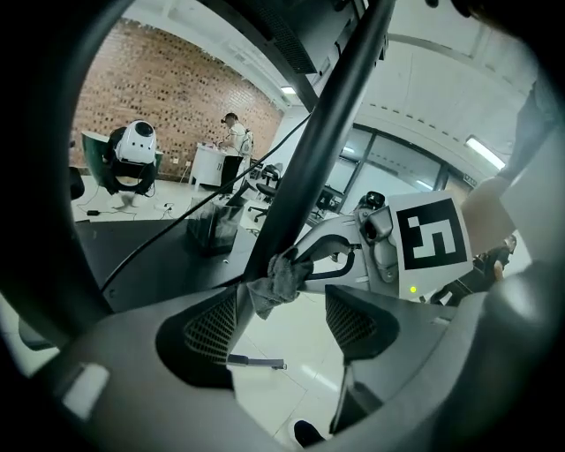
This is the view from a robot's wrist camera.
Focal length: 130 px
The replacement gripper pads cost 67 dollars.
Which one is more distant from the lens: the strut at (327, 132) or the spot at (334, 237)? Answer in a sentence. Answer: My answer is the spot at (334, 237).
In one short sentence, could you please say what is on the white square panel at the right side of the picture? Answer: It is a black-and-white square marker pattern.
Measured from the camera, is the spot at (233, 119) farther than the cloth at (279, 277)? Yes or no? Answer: Yes.
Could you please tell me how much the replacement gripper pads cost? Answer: 67 dollars
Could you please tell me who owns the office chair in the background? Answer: I can't tell who owns the chair from this photo.
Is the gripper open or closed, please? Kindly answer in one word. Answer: Open
